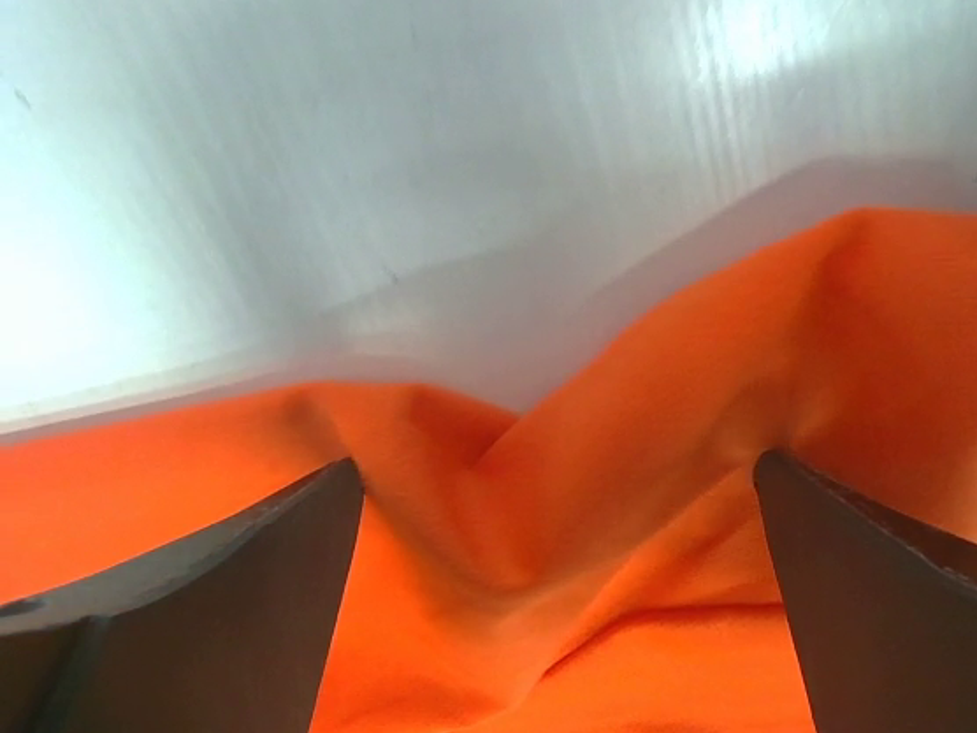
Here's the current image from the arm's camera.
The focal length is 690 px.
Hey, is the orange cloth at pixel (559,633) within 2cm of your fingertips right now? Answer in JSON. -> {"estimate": false}
